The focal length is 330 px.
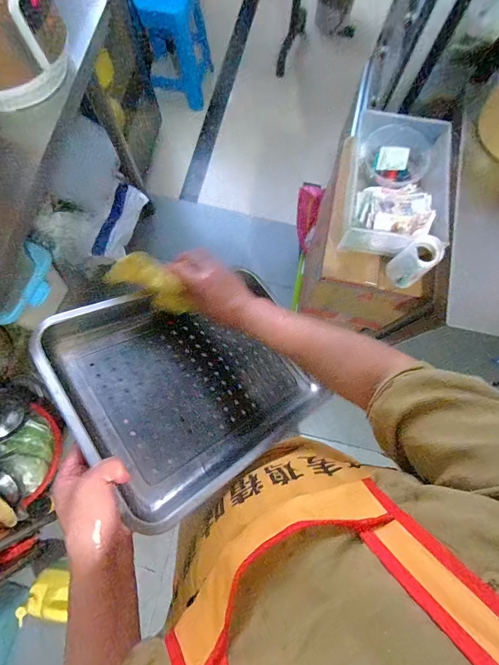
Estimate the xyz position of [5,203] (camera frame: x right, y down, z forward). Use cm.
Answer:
(-76.7, -40.4, 105.1)

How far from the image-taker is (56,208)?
1162mm

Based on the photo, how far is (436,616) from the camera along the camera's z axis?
0.583ft

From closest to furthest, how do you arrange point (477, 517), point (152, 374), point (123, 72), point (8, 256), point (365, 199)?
point (477, 517), point (152, 374), point (365, 199), point (8, 256), point (123, 72)

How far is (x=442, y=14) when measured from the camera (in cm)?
71.7

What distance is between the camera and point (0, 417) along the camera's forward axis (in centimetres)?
105.8

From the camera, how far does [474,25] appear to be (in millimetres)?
740

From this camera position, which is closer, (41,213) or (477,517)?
(477,517)

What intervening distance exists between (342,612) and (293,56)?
2497 mm

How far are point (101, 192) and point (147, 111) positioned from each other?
74.5 centimetres

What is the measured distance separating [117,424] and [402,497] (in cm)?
33.5

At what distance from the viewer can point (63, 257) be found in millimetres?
1220

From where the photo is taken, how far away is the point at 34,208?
1.115 m

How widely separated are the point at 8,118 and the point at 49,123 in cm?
10.7

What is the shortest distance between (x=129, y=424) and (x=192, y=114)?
1.876m

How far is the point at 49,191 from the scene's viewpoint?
3.703 ft

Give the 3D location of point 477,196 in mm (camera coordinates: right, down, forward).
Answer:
(548, -327, 803)

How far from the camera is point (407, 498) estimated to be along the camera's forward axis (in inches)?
9.95

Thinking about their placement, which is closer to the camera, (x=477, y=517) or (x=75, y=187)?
(x=477, y=517)

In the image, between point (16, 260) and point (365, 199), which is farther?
point (16, 260)

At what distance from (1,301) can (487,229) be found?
4.640 feet

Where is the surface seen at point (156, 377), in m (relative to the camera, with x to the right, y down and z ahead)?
(-0.137, 0.067, 0.495)

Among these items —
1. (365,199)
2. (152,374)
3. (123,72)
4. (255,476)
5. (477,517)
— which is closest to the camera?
(477,517)
